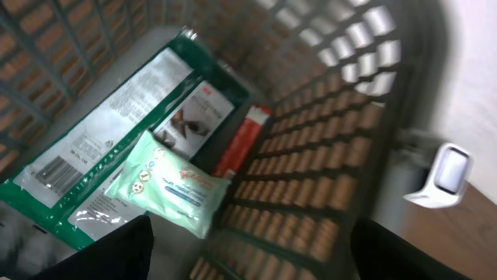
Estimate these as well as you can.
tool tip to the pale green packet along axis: 18 centimetres
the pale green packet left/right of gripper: left
